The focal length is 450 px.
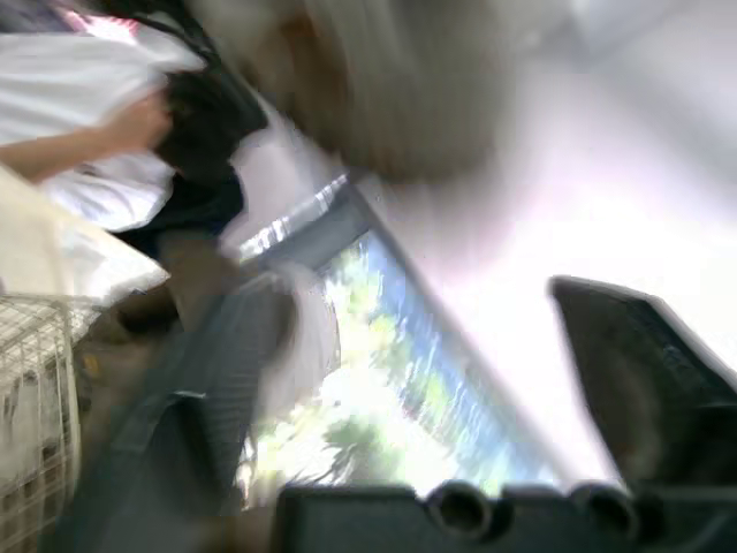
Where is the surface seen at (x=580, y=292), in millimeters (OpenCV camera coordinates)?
(44, 3, 93)

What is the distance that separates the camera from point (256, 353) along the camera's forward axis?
0.288 ft

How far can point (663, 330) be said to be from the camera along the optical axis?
2.87 inches

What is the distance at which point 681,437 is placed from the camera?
6.7 cm

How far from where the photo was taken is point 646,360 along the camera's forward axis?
72mm

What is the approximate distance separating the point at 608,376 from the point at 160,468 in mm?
75

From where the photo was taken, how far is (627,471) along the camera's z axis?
0.075m

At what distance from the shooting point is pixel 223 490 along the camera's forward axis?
0.072 m

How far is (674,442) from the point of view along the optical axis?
0.068 m

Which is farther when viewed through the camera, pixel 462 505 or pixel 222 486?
pixel 222 486

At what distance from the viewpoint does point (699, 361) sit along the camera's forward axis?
67mm

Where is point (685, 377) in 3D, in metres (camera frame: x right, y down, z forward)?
(0.047, 0.015, 0.066)

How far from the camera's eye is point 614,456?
0.079 meters

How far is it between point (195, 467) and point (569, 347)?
7.5 centimetres

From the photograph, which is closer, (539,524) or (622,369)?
(539,524)

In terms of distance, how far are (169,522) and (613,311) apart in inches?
3.11

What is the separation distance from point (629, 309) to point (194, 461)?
0.076 metres

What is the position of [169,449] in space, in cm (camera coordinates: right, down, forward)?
(-2.8, 2.4, 6.3)

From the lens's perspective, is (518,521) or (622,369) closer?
(518,521)

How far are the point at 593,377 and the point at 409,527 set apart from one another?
55 mm

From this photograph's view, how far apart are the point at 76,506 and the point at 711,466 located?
8.5 cm
